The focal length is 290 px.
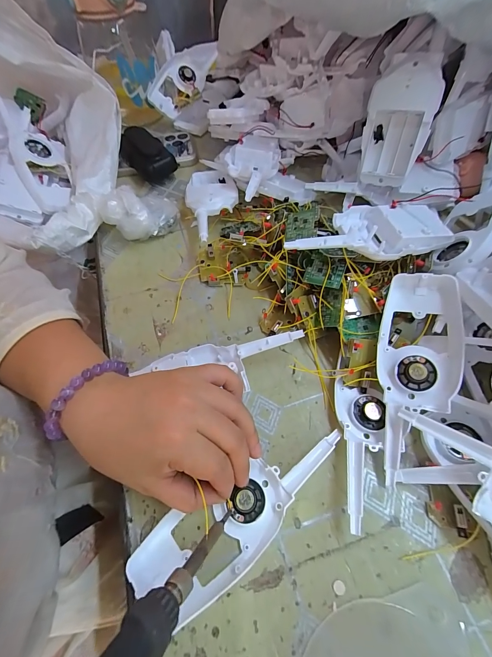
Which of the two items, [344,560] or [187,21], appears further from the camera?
[187,21]

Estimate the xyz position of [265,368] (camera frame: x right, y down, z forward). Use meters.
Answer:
(0.018, 0.037, 0.275)

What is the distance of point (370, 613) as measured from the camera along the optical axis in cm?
18.4

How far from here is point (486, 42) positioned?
0.237m

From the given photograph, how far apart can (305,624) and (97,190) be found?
432 millimetres

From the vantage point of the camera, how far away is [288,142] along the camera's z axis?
40.7 centimetres

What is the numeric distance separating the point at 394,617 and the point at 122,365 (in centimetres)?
24.8

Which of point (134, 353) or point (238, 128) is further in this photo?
point (238, 128)

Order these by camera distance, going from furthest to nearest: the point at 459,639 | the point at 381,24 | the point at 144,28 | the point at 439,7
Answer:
the point at 144,28, the point at 381,24, the point at 439,7, the point at 459,639

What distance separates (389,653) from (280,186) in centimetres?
40.2

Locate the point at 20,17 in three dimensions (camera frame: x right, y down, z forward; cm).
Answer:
(-26.1, -36.0, 33.8)

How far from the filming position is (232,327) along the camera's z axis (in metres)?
0.294

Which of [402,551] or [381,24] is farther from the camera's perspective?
[381,24]

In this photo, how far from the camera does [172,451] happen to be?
0.166 m

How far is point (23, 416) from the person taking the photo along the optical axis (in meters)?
0.247

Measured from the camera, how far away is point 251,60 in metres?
0.431

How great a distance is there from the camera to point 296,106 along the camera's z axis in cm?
39.5

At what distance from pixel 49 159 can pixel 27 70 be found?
112mm

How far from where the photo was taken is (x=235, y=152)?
0.365m

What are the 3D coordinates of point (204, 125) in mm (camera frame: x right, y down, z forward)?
(-64, -318, 457)

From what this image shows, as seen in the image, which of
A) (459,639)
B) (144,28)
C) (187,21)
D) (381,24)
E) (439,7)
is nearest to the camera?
(459,639)

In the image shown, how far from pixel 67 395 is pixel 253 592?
0.178 meters

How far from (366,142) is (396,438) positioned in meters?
0.307
